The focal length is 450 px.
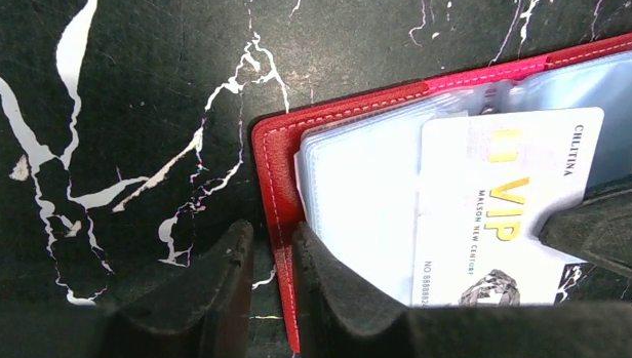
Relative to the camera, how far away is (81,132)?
0.114m

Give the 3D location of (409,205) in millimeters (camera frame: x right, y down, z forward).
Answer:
(31, 9, 153)

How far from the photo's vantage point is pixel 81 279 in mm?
136

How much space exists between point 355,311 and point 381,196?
0.076m

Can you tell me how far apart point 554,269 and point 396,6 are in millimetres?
118

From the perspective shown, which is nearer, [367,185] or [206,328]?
[206,328]

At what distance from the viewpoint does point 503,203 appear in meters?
0.157

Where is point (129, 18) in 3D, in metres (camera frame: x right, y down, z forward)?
(-0.046, -0.039, 0.105)

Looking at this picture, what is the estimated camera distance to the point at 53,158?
11.4 centimetres

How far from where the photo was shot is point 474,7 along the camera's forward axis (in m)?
0.138

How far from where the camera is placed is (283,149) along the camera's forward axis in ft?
0.447

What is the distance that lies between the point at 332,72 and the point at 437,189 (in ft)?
0.178

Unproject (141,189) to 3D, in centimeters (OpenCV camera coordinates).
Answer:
(-5.2, 0.3, 12.8)

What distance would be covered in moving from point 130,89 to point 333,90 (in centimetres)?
5.8

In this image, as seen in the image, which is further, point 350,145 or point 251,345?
point 251,345

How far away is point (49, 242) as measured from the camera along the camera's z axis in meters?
0.126

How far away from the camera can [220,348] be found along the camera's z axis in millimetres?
78

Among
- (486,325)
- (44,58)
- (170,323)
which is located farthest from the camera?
(44,58)

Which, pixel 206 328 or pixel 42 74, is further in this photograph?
pixel 42 74

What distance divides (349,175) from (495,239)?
0.209 feet

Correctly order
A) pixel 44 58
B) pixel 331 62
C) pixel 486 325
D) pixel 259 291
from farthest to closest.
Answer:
pixel 259 291 → pixel 331 62 → pixel 44 58 → pixel 486 325

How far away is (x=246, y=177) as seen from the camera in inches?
5.47

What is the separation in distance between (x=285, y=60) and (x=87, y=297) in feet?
0.328
